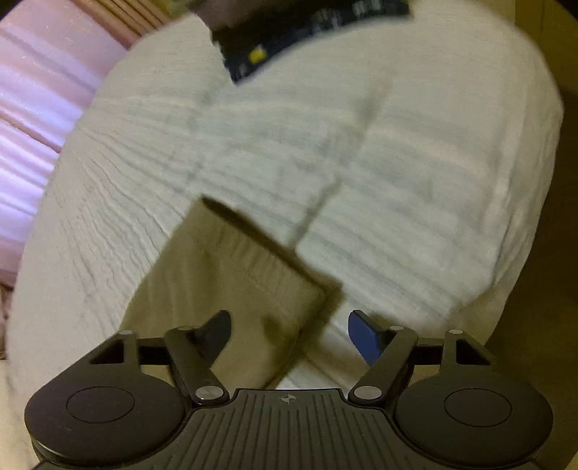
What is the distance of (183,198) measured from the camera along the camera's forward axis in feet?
0.97

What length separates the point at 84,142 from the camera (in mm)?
612

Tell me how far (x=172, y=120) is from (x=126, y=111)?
0.28 m

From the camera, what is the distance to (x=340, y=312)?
0.622ft

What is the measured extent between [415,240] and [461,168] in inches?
2.89

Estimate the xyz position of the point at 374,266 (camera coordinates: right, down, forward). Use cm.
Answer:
(5.9, 1.1, 19.1)

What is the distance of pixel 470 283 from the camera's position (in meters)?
0.16

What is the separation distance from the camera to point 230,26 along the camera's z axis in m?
0.28

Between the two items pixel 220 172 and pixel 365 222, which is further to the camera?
pixel 220 172

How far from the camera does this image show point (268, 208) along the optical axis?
24.2 centimetres

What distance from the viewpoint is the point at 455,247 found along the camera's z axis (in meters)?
0.17

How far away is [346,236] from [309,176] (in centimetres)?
6.7

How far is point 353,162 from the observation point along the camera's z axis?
221 mm

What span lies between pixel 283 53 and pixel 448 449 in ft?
1.35

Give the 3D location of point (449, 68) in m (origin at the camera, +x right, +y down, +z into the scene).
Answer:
(0.161, -0.187, 0.194)

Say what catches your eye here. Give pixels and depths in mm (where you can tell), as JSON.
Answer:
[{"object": "striped bedspread", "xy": [397, 180], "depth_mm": 200}, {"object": "tan garment", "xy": [224, 289]}]

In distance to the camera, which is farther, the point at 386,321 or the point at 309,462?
the point at 386,321

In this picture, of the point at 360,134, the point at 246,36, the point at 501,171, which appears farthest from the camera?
the point at 246,36
